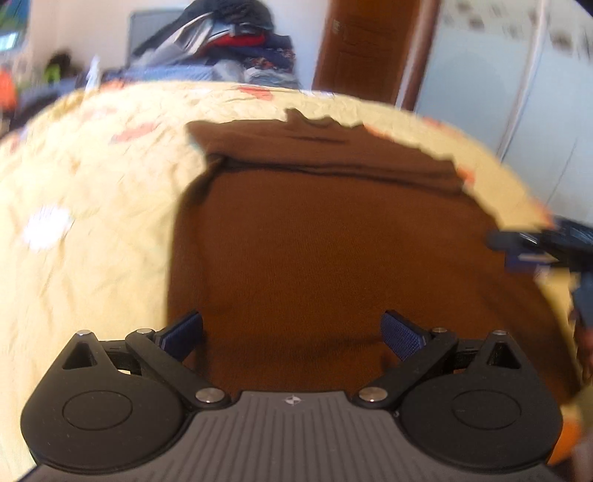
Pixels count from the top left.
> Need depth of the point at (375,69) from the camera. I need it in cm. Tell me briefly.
The point at (375,69) lies at roughly 224.5 cm from the camera.
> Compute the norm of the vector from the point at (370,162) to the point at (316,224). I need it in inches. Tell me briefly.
The point at (370,162) and the point at (316,224) sit about 6.8 in from each other.
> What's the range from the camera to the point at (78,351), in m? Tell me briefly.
The z-distance from the camera to the point at (78,351) is 0.071 m.
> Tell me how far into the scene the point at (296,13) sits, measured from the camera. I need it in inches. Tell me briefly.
The point at (296,13) appears at a camera distance of 71.0 in.
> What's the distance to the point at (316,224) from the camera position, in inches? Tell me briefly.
The z-distance from the camera to the point at (316,224) is 9.9 in.
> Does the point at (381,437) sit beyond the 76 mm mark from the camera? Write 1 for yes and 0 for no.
0
